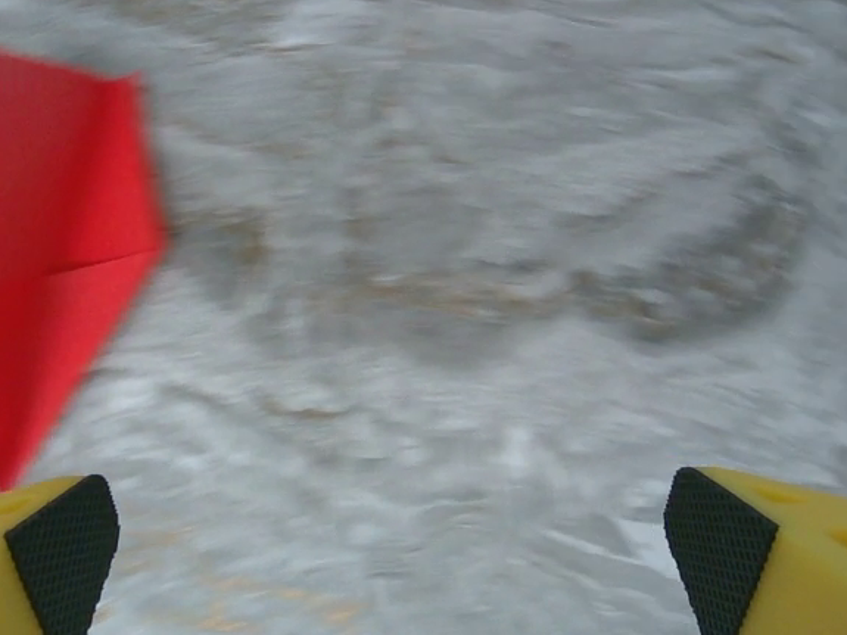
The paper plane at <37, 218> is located 23.2 centimeters from the end effector's fingertips.
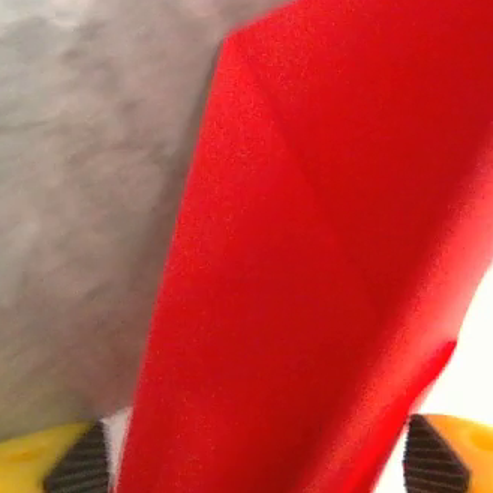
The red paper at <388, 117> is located 5.6 centimeters from the end effector's fingertips.
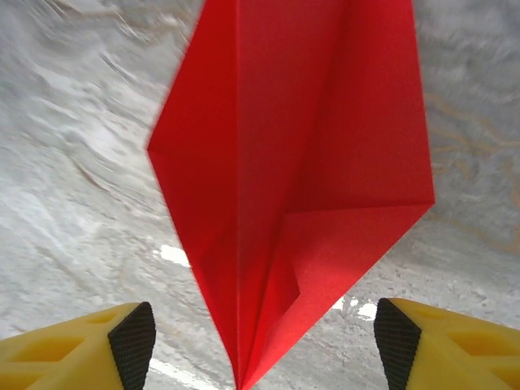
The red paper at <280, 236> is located 4.0 centimeters from the end effector's fingertips.
